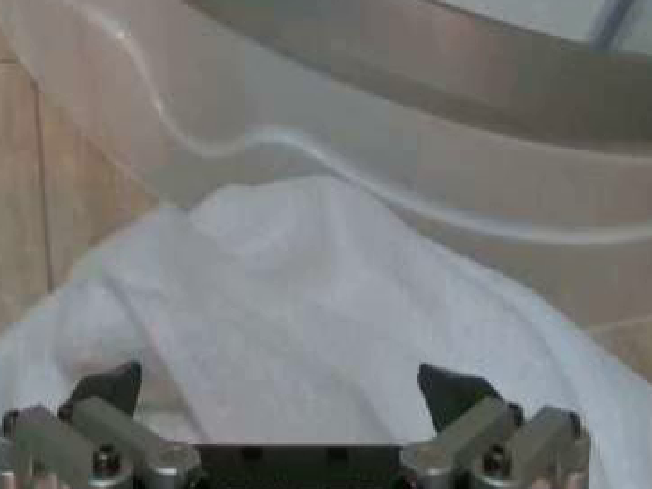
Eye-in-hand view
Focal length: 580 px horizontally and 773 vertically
(1) How much distance separates the camera from the towel located at (298,323) (millimeters)? Just the number.
Solution: 261
(2) What distance separates pixel (437,190) from the camera (millimeters)? Just the number.
Solution: 389
(3) Can you estimate how far pixel (445,144) is from the towel located at (298,323) (millimeters)? Just the number.
Solution: 158
(4) Does pixel (137,188) lie farther from the camera than pixel (357,90)? (yes/no)
Solution: yes
(5) Please tell me the depth of pixel (445,144) as seen from the camera. In millimeters, please. Just the number.
Solution: 372
(6) What's the z-distance of pixel (377,151) from the camera (millimeters)? Just the number.
Solution: 380
(7) How far into the scene is pixel (190,162), counting from the camera (millimeters)? Just the number.
Solution: 413
(8) Please tell me the depth of pixel (267,137) as seen from the camera. In millimeters, please. Just the number.
Solution: 391
